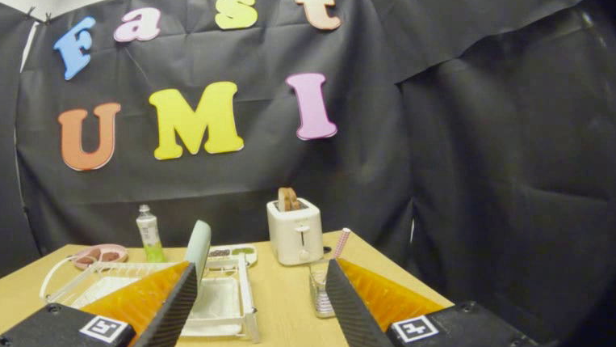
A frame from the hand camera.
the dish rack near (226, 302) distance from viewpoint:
447 mm
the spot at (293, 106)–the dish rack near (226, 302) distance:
820 mm
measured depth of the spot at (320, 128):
1013 mm
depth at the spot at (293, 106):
992 mm
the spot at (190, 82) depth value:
887 mm
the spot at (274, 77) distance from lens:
979 mm
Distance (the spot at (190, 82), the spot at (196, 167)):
386 mm
